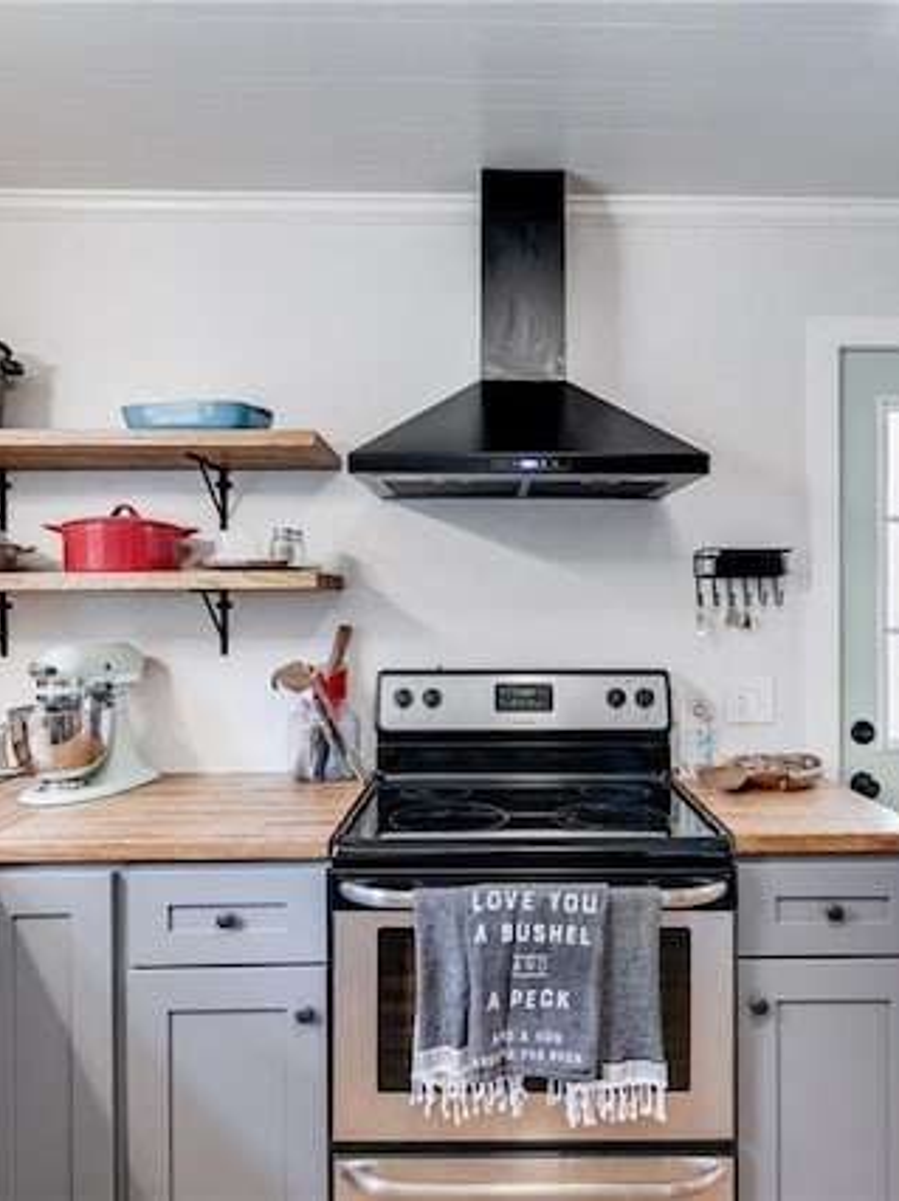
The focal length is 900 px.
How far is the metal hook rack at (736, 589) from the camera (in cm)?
234.4
